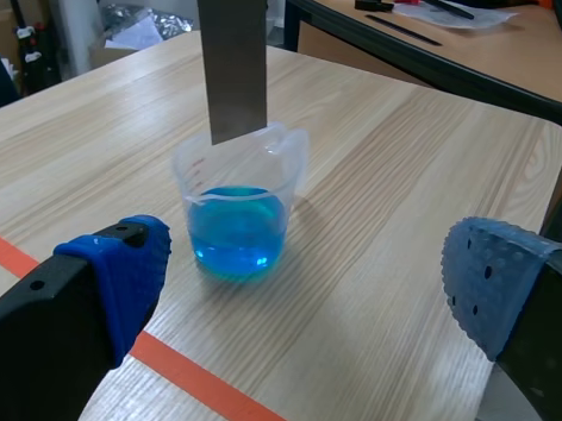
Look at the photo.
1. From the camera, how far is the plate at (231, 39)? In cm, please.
It's about 28.5 centimetres away.
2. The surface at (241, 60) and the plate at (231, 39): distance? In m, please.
Somewhere around 0.014 metres.
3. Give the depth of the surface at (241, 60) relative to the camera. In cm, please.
It's roughly 29.6 centimetres from the lens.
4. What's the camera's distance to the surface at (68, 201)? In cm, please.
Looks like 43.1 centimetres.
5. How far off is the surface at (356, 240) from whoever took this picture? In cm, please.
Roughly 41.0 centimetres from the viewpoint.
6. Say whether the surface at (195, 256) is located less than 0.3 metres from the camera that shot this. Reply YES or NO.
NO
